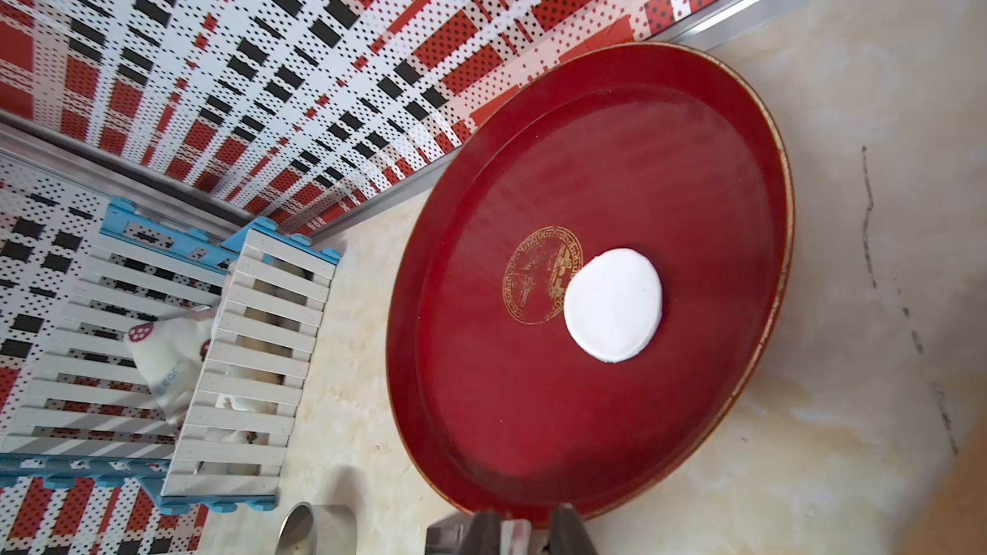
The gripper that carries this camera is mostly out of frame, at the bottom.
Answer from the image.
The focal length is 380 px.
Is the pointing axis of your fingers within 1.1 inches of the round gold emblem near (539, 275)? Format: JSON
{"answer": true}
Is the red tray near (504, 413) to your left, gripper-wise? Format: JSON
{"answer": true}
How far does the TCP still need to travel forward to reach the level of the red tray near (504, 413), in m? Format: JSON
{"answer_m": 0.145}
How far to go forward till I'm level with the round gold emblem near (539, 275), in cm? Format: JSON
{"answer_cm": 20.0}
